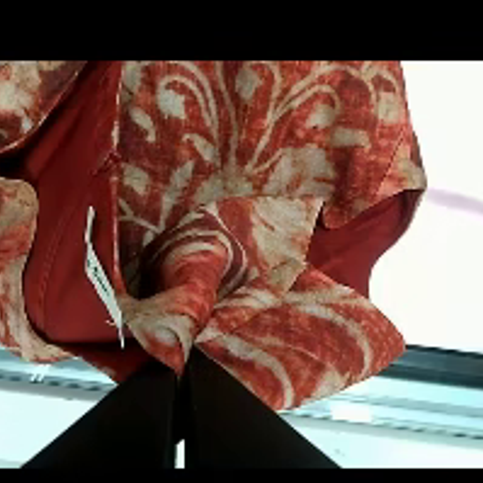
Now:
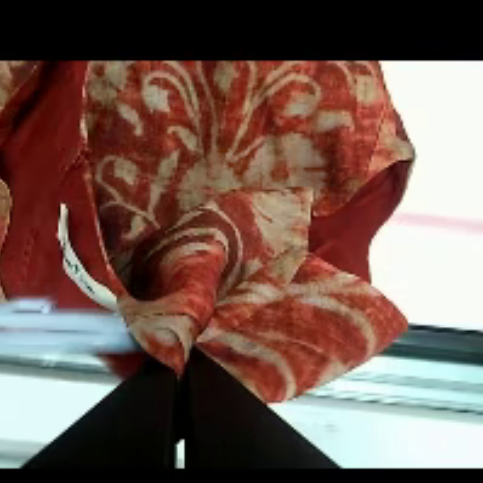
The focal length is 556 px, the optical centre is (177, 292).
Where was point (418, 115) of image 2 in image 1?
[441, 130]
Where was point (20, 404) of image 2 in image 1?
[12, 421]
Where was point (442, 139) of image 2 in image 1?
[465, 156]
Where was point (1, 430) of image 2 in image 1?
out of view
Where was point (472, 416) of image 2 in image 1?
out of view
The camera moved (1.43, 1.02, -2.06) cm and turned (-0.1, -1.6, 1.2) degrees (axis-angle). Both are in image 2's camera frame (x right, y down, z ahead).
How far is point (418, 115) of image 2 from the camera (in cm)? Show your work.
Match in image 1: (441, 130)
Lens distortion: small
Without the rotation = (441, 130) rotated by (0.1, 1.6, -1.2) degrees = (457, 121)
Parallax in x = 457 - 418 = 39 px
Pixels from centre = 457 - 177 = 280 px
Depth = (focal length · move right - pixels from centre · move ahead) / parallax = (556 · 1.43 - 280 · (-2.06)) / 39 = (795.08 - (-576.8)) / 39 = 1371.88 / 39 = 35.2 cm
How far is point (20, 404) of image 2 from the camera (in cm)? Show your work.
Match in image 1: (12, 421)
Lens distortion: small
Without the rotation = (12, 421) rotated by (0.1, 1.6, -1.2) degrees = (32, 422)
Parallax in y = 422 - 404 = 18 px
Pixels from centre = 422 - 292 = 130 px
Depth = (focal length · move down - pixels from centre · move ahead) / parallax = (556 · 1.02 - 130 · (-2.06)) / 18 = (567.12 - (-267.8)) / 18 = 834.92 / 18 = 46.4 cm
